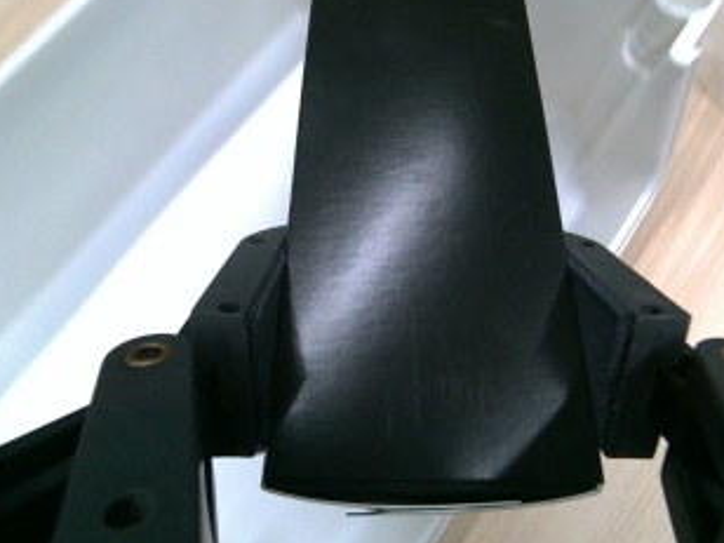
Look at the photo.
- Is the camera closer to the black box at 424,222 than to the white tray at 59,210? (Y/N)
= Y
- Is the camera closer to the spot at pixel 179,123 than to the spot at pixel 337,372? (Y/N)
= N
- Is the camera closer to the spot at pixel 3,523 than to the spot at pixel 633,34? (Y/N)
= Y
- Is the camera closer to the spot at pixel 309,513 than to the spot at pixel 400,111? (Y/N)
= N
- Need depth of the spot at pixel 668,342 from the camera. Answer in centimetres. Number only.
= 7.6
